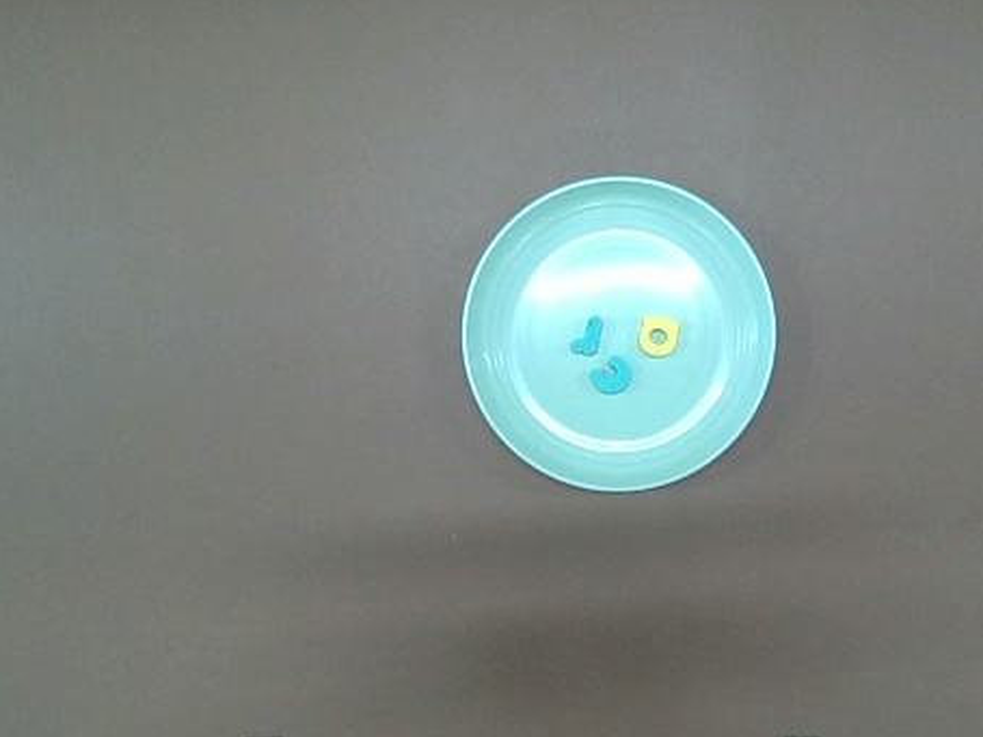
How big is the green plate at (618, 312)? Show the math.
Physical span ≈ 19.9 cm
Edge pixels: (618, 178), (618, 491)
Span in pixels = 491 - 178 = 313 px
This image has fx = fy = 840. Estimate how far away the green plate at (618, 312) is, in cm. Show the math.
Distance from the camera = focal length · physical span / span in pixels = 840 · 19.9 / 313 = 53.4 cm
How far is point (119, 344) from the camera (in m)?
0.560
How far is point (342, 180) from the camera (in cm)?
54.6
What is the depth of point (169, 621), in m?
0.580
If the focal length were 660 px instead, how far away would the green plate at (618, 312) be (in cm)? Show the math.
Distance from the camera = focal length · physical span / span in pixels = 660 · 19.9 / 313 = 42.0 cm
